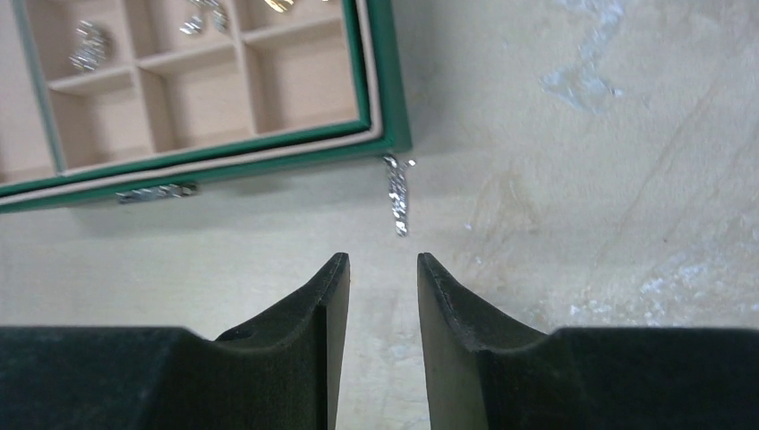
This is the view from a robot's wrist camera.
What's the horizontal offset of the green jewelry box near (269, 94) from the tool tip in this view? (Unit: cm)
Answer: Relative to the jaws, the side-to-side position of the green jewelry box near (269, 94) is 5.0 centimeters to the left.
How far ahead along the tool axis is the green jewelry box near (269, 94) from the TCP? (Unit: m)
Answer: Along the gripper's pointing direction, the green jewelry box near (269, 94) lies ahead of the fingertips by 0.069 meters.
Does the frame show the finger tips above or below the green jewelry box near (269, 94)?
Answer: In the frame, the finger tips are below the green jewelry box near (269, 94).
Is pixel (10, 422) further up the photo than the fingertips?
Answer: No.
